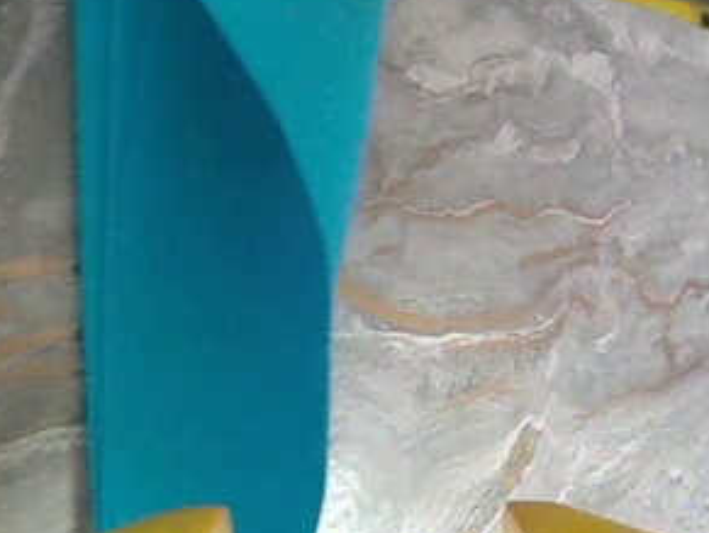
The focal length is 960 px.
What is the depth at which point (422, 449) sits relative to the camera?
5.76 inches

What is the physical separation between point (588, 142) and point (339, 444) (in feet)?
0.241

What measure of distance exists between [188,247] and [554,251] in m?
0.074

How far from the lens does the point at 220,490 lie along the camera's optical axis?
4.75 inches

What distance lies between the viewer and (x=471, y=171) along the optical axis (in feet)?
0.495

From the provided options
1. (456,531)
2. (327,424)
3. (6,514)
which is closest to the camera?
(6,514)

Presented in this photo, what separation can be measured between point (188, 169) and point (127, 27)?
18 millimetres

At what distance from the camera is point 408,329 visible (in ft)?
0.470

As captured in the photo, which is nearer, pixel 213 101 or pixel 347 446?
pixel 213 101

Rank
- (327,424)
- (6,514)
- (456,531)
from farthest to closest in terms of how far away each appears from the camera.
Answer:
(456,531) → (327,424) → (6,514)

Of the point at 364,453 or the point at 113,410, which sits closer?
the point at 113,410

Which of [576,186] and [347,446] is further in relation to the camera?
[576,186]

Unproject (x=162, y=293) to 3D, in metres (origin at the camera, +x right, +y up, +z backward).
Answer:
(-0.023, -0.003, -0.114)

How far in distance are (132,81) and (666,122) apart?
0.382 feet

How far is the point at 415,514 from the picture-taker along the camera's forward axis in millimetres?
146

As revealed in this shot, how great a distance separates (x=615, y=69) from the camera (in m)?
0.175

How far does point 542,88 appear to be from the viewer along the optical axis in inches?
6.35

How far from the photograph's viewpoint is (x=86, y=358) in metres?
0.110

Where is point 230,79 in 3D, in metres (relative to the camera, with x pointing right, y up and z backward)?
(-0.015, 0.023, -0.115)

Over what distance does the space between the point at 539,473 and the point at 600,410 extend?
0.063 feet

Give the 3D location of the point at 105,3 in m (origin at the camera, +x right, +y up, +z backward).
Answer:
(-0.029, 0.030, -0.108)

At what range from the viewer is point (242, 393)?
0.122 m

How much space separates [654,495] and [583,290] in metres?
0.047
